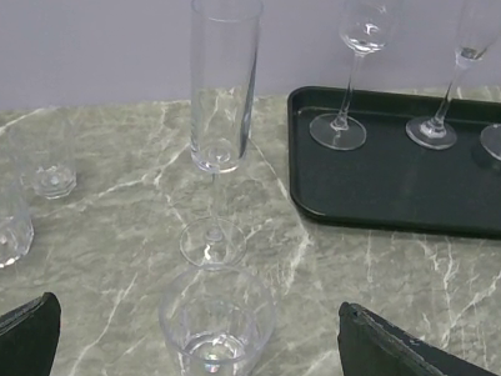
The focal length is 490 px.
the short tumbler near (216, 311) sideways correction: Right by 0.3 centimetres
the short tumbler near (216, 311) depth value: 45.3 centimetres
